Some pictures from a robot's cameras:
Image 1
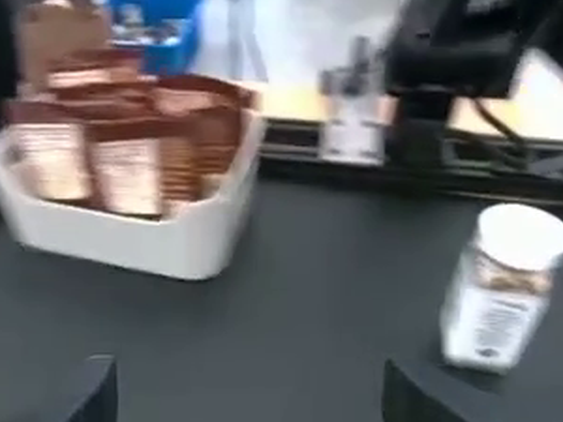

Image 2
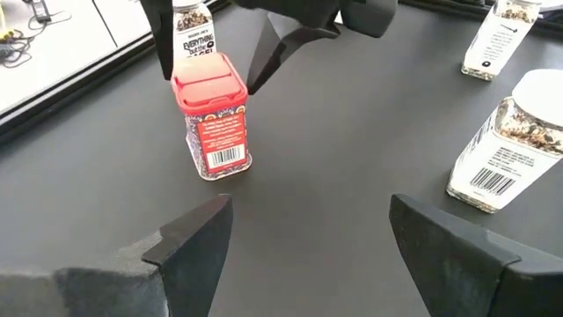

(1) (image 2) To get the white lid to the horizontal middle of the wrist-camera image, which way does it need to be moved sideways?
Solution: left
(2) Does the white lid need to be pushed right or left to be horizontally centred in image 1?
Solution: left
